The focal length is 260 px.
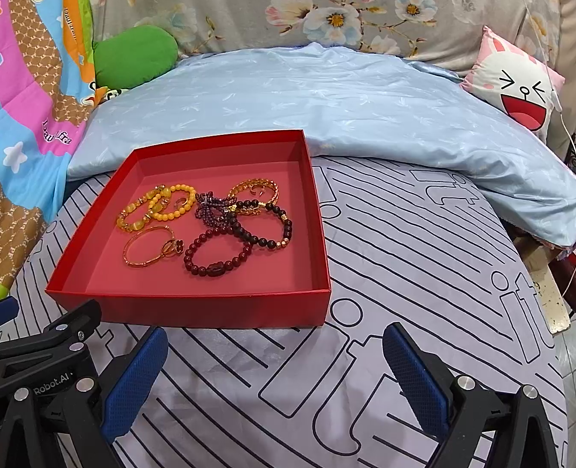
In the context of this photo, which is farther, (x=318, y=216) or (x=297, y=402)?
(x=318, y=216)

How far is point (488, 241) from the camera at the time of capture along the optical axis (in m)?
0.248

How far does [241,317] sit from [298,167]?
0.228 meters

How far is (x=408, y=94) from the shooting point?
0.533 meters

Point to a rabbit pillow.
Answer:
[519,90]

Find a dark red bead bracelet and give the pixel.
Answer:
[216,253]

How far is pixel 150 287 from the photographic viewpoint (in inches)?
8.57

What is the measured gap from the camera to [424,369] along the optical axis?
0.230 feet

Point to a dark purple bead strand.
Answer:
(212, 210)

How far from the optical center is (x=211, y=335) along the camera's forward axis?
0.187 m

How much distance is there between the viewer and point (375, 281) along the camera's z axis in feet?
0.717

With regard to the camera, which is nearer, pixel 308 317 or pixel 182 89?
pixel 308 317

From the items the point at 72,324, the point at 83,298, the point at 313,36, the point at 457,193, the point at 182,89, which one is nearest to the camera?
the point at 72,324

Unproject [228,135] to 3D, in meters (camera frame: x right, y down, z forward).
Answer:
(-0.074, -0.127, 0.321)

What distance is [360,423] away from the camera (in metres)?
0.139

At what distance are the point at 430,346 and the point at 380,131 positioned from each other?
0.999 feet

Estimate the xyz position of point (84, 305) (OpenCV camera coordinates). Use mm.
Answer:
(-121, 40, 120)

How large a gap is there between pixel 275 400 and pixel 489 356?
0.180 m

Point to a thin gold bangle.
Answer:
[145, 249]

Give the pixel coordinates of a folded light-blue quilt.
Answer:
(338,98)

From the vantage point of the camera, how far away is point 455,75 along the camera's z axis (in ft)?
2.466

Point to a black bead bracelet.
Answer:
(270, 225)

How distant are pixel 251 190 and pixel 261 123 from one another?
138mm
